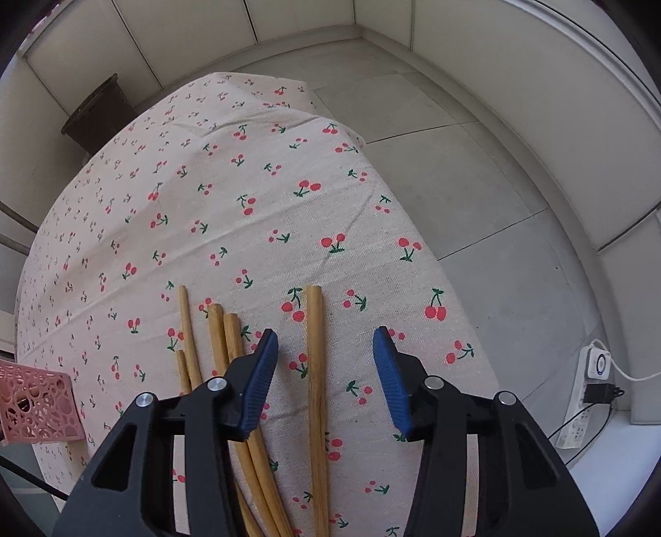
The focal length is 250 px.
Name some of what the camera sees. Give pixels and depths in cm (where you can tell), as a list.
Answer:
- single wooden chopstick (316, 371): 11.7 cm
- power strip (576, 426)

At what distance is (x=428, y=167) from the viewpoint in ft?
1.522

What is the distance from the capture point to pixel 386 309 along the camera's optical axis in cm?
12.7

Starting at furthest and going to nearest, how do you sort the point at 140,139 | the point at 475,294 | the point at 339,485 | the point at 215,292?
the point at 475,294
the point at 140,139
the point at 215,292
the point at 339,485

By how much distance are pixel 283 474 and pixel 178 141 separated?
27.2 centimetres

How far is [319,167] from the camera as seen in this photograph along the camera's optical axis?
0.534ft

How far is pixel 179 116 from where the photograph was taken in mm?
207

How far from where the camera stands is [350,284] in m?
0.133

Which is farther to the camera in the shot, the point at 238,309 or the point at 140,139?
the point at 140,139

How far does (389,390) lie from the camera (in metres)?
0.086

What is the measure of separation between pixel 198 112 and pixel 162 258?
0.166 m

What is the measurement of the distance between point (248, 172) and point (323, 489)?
0.673 feet

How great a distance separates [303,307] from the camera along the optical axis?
0.434ft

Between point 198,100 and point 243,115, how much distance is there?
9.6 centimetres

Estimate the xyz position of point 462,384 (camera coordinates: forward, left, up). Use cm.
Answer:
(10.8, -7.1, -5.7)

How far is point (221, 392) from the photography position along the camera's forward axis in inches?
2.83

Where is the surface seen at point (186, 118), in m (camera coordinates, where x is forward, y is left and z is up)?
(0.202, 0.147, 0.163)

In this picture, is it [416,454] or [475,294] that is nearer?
[416,454]
